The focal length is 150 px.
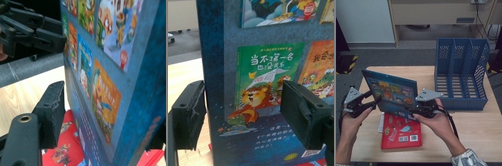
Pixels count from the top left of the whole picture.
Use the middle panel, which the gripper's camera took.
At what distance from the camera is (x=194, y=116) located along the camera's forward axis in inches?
2.80

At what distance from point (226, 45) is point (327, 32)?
0.056m

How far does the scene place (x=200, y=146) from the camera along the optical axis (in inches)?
10.08

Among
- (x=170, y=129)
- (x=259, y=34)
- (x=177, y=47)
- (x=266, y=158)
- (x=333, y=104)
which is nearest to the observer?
(x=170, y=129)

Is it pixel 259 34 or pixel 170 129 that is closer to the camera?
pixel 170 129

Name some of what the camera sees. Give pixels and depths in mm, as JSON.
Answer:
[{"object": "book", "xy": [261, 69], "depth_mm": 88}]

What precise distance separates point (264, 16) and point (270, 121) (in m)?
0.079

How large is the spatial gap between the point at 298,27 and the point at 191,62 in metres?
0.436

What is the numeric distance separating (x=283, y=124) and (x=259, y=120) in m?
0.028

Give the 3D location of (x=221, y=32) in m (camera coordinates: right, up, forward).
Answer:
(-0.014, 0.024, 0.070)

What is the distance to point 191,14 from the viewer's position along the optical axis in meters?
1.346

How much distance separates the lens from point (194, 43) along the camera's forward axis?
181.1 cm

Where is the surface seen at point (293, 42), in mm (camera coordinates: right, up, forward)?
(22, 22, 85)

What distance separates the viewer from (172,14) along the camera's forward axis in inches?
48.62

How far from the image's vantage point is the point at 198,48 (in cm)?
173.6

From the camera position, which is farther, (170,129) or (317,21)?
(317,21)

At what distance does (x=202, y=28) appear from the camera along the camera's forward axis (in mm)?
66

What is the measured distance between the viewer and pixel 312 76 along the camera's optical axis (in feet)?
0.338
